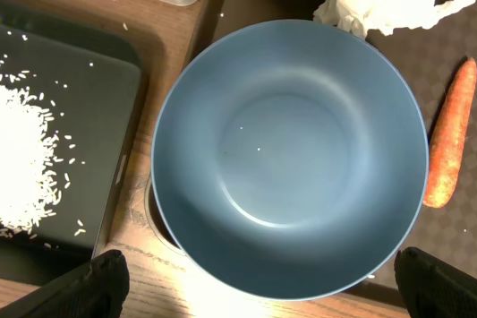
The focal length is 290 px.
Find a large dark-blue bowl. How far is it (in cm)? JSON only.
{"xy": [290, 153], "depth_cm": 25.3}
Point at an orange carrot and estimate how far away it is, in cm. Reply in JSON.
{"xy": [447, 140], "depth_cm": 24.4}
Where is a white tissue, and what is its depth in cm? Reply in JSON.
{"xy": [360, 16], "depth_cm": 23.5}
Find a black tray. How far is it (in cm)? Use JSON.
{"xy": [99, 103], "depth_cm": 23.6}
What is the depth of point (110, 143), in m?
0.238
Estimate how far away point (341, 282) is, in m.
0.214
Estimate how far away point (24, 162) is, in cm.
23.2
